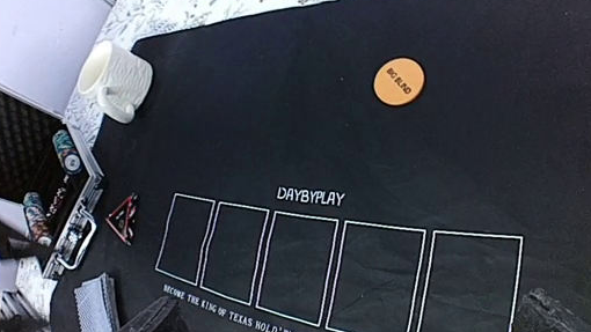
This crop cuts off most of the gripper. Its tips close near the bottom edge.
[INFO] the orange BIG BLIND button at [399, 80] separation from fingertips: 11.5 inches
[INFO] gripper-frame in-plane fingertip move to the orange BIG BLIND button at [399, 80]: right by 1.9 inches; down by 1.4 inches
